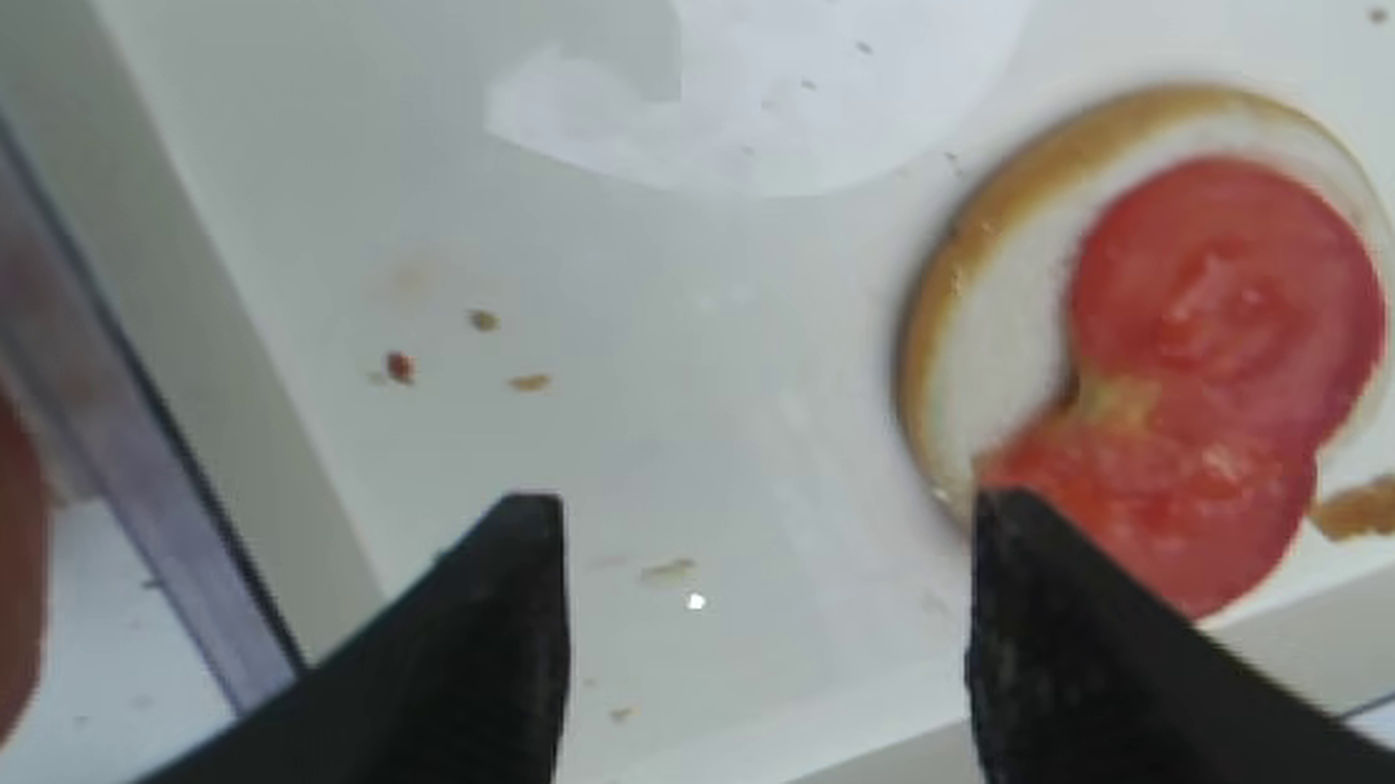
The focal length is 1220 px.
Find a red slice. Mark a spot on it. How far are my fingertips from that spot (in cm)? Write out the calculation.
Where the fingertips would meet: at (774, 581), depth ≈ 12.1 cm
Red slice: at (1225, 291), depth ≈ 20.3 cm
Ahead = object depth − fingertip depth = 20.3 − 12.1 = 8.2 cm
Right of the fingertips ≈ 7.5 cm
Down from the fingertips ≈ -2.9 cm
Total distance = √(ahead² + right² + down²) = √(8.2² + 7.5² + (-2.9)²) = 11.5 cm
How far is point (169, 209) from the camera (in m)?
0.18
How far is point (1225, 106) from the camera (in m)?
0.20
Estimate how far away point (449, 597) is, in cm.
9.4
